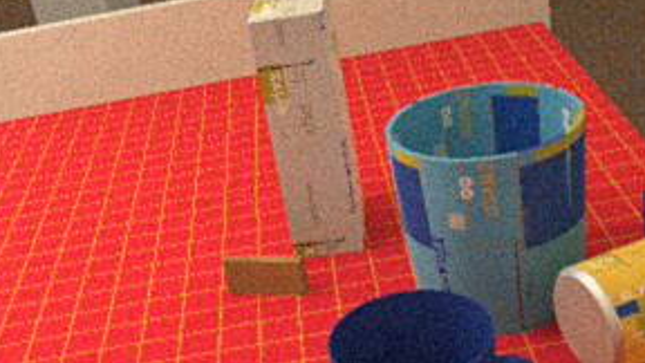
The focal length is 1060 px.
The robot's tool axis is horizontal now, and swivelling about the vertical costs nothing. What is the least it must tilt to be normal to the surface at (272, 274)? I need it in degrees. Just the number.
0
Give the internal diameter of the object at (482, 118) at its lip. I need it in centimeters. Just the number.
12.8
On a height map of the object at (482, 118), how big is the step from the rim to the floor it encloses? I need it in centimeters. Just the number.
13.7
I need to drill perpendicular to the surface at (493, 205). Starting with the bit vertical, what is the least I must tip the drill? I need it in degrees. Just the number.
88
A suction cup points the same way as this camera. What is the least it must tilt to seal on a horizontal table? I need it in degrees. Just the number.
65
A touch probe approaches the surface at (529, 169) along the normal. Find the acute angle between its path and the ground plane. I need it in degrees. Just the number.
1
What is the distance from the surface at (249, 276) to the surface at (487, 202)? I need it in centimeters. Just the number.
23.4
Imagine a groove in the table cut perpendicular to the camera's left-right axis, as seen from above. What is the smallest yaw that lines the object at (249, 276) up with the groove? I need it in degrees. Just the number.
69
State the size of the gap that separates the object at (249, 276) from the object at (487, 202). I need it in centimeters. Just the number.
8.9
